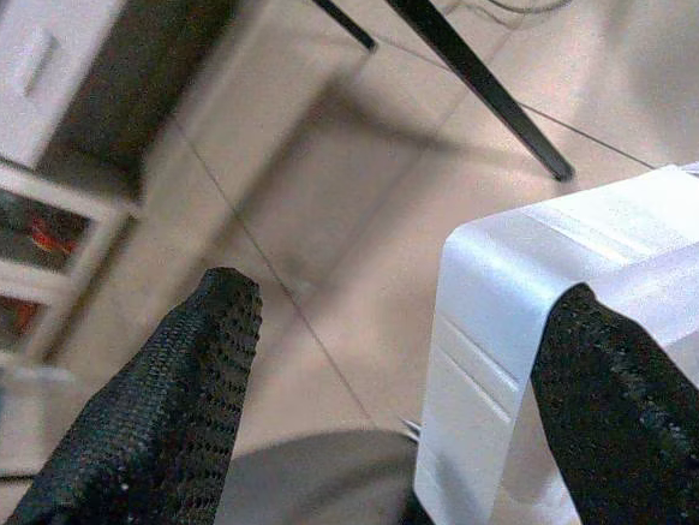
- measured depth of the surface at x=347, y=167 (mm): 971
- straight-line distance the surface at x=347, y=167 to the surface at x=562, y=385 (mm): 915
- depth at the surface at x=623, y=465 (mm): 65
